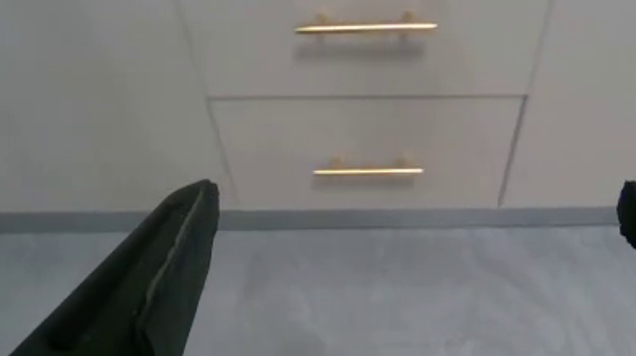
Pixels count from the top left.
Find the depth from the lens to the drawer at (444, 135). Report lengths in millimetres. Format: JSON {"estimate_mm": 678}
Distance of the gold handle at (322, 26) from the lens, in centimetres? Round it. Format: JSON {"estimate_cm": 54}
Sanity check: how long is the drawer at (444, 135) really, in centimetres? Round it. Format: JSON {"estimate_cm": 37}
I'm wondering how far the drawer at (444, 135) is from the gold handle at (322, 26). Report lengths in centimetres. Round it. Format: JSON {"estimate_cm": 22}
